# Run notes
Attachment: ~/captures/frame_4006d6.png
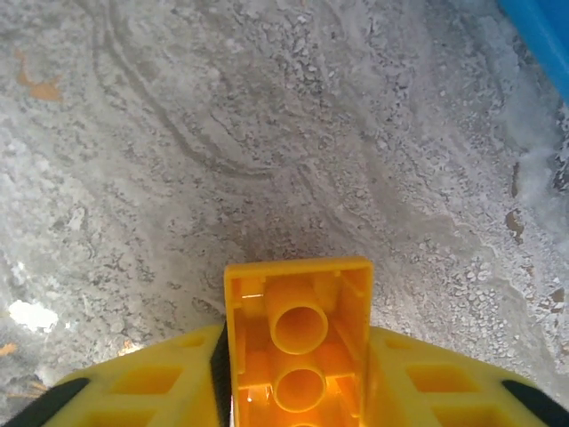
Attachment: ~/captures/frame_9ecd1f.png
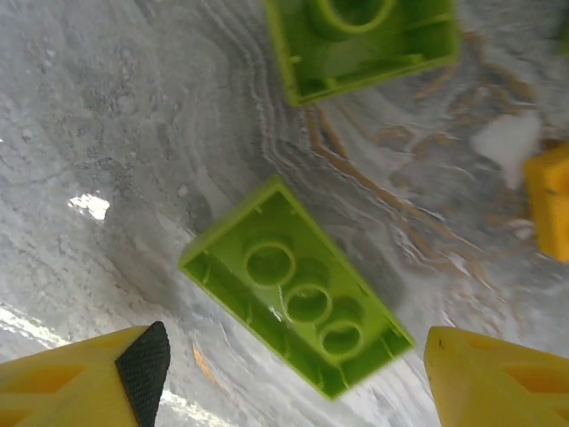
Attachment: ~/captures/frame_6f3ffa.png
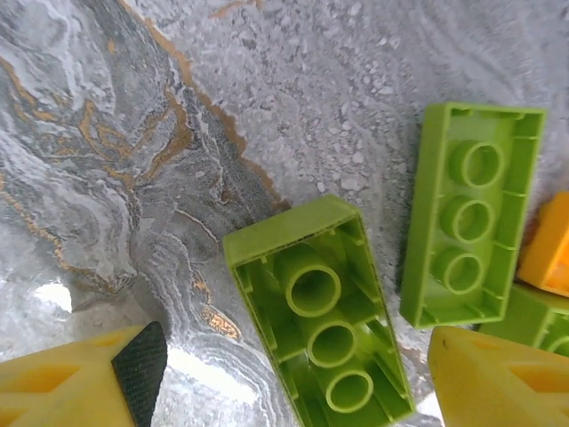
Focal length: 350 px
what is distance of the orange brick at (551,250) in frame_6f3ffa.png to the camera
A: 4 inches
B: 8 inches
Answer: A
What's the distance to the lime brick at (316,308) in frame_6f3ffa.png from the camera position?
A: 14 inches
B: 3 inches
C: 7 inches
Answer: B
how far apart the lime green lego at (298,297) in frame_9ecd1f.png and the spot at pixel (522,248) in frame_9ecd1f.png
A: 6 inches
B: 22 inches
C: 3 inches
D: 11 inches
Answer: C
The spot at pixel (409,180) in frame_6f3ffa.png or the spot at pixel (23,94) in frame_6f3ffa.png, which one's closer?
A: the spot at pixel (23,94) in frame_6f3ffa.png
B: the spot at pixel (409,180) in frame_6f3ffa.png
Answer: A
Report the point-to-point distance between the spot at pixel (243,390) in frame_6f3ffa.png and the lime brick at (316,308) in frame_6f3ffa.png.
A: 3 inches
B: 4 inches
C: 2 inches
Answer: C
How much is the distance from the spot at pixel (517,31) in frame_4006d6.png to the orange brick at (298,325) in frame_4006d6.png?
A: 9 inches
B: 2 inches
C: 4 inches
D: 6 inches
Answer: C
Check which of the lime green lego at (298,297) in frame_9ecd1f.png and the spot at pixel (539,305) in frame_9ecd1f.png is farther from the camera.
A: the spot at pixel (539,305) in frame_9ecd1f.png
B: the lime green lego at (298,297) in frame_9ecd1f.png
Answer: A
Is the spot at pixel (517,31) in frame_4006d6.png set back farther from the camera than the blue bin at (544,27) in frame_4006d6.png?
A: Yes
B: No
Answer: A
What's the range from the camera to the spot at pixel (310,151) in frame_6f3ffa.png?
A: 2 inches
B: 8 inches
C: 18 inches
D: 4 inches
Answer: D
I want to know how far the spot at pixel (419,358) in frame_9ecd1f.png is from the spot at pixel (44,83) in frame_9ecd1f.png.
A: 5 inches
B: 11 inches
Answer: A
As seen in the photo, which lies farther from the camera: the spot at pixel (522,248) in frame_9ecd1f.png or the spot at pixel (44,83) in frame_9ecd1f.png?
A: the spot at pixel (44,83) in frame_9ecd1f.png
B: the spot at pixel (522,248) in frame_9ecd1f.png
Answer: B
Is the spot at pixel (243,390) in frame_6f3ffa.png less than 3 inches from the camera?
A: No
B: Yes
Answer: A
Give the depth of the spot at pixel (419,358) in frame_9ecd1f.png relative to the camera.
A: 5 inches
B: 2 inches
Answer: A
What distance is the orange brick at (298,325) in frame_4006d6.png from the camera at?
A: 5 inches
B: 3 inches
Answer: B
